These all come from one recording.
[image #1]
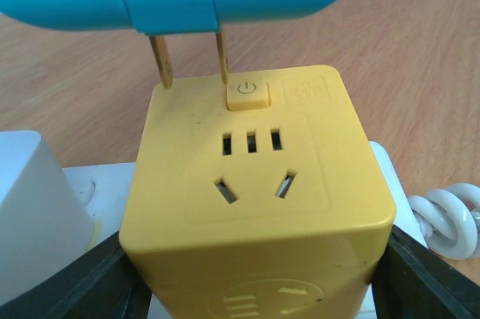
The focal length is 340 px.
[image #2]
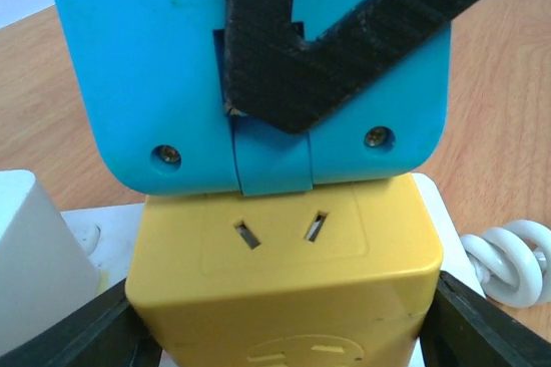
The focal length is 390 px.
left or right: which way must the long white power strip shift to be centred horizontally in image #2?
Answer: right
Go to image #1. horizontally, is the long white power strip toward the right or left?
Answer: left
